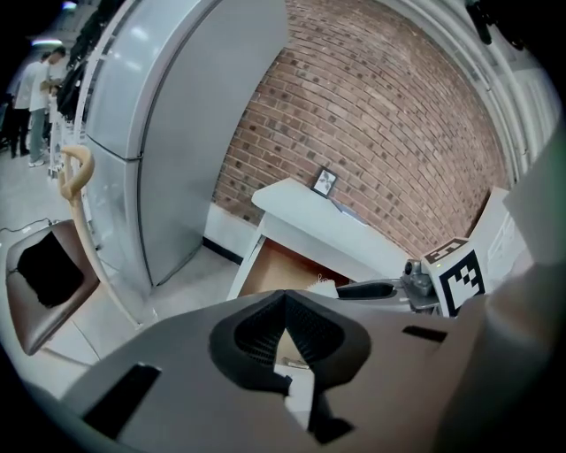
Query: Estimate how far from the lens the point at column 368, row 138 is. Round it. Write numbers in words.
Result: Fifty-nine centimetres.
Query: Estimate how far from the lens the point at column 349, row 192 is. Round it. Write numbers in words.
Result: Seventy-three centimetres.
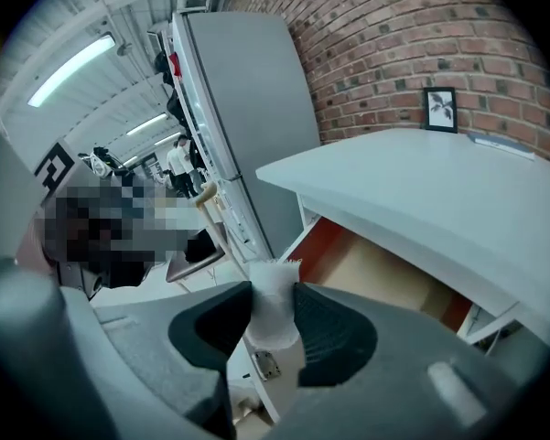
Query: Estimate how far from the lens the point at column 340, row 258 is. Round it. Write numbers in words.
Result: Thirty centimetres.
Query: Estimate how far from the lens the point at column 324, row 257 is. Round it. Write numbers in words.
Result: Thirty-two centimetres.
